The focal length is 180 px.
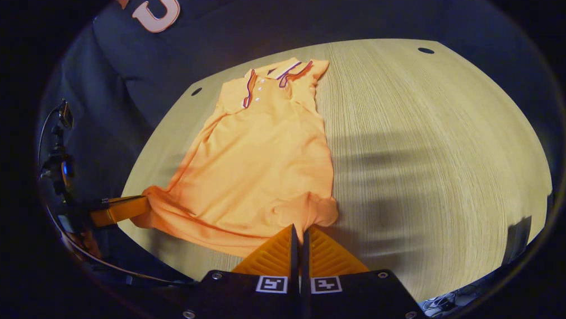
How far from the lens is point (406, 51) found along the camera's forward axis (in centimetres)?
32.5

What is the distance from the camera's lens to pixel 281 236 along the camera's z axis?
4.95 inches

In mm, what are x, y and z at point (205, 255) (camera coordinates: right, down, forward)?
(-112, 153, 201)

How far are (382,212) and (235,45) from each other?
0.706 meters

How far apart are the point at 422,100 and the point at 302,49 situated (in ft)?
1.514

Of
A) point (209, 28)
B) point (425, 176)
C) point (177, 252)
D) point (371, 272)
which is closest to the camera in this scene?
point (371, 272)

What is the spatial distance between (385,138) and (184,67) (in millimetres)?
805

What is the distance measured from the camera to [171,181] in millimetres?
310

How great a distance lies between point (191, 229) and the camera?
7.74 inches

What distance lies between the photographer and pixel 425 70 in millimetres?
259

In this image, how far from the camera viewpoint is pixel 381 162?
19.7 centimetres

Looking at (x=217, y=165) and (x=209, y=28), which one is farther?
(x=209, y=28)

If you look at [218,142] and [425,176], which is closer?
[425,176]

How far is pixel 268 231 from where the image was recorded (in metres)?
0.186

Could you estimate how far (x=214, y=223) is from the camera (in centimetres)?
22.1

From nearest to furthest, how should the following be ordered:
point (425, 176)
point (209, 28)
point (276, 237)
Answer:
point (276, 237), point (425, 176), point (209, 28)

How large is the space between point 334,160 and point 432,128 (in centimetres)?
16.2

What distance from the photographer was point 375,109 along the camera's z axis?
9.78 inches

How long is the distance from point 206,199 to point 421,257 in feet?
0.972

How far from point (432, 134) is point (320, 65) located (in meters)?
0.307

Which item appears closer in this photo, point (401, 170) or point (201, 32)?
point (401, 170)

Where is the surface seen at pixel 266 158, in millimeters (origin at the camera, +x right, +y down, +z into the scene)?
(-24, -1, 260)

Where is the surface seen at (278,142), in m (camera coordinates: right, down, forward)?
(-0.007, -0.028, 0.269)
